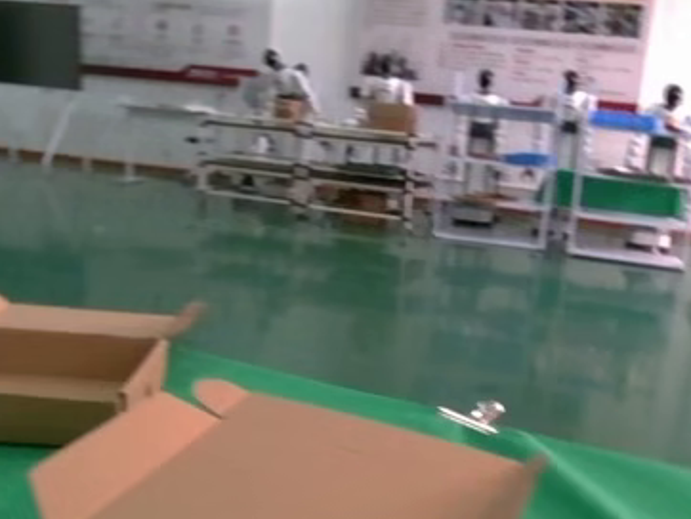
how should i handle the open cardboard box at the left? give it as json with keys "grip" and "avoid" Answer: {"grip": "hold it gently by the side walls", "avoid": "squeezing hard or pulling on the flaps"}
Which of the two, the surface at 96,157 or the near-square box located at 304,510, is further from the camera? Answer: surface at 96,157
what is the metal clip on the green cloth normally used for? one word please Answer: clamping
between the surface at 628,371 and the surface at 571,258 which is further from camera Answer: surface at 571,258
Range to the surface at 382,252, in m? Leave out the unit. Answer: 4.86
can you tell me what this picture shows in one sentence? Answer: a blurry view of a big room with a shiny green floor, with open cardboard boxes on a green cloth up close and dark-headed, humanoid-looking figures by workbenches and racks along the far wall.
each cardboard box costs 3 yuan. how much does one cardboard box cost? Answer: one cardboard box costs 3 yuan.
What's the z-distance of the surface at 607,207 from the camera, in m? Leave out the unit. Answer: 4.89
